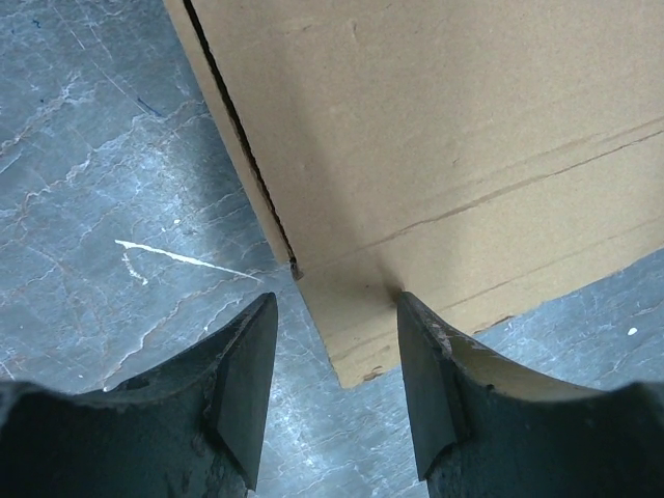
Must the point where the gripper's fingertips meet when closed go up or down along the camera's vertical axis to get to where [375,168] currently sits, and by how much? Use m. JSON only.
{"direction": "up", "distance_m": 0.043}

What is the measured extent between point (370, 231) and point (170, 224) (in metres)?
0.101

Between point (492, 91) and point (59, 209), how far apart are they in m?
0.174

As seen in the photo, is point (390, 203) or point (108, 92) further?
point (108, 92)

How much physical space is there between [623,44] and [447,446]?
134 millimetres

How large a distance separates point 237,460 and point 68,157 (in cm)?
14.0

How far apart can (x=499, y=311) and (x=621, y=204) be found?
0.062m

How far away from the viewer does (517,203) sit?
0.142 metres

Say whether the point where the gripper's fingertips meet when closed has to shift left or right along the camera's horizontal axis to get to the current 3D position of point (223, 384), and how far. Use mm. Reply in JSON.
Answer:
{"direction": "left", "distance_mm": 20}

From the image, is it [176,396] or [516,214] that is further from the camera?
[516,214]

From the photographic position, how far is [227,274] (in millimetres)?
200

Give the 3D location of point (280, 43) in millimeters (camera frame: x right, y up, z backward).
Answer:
(-15, 54, -106)

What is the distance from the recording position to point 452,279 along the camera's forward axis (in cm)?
15.0

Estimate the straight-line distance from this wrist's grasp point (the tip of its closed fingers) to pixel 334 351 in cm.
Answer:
2.0

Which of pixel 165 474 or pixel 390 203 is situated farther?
pixel 390 203

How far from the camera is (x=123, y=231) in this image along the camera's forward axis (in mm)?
180

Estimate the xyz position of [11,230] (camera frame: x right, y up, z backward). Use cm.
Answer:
(-13.7, 0.7, -16.8)

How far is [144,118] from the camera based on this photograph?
6.40 inches

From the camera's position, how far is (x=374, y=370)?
0.164m

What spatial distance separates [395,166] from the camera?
12.5cm

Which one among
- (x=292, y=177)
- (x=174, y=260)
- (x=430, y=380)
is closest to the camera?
(x=430, y=380)

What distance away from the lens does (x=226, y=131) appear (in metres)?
0.113

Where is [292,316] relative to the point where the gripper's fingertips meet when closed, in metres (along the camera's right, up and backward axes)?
(-0.023, -0.018, -0.071)

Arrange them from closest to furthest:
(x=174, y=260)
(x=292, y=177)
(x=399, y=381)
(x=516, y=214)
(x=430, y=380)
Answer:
(x=430, y=380) → (x=292, y=177) → (x=516, y=214) → (x=174, y=260) → (x=399, y=381)

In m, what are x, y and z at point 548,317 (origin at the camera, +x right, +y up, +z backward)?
(0.140, -0.047, -0.268)

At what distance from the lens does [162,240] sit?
0.608 feet

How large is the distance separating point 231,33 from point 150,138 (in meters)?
0.082
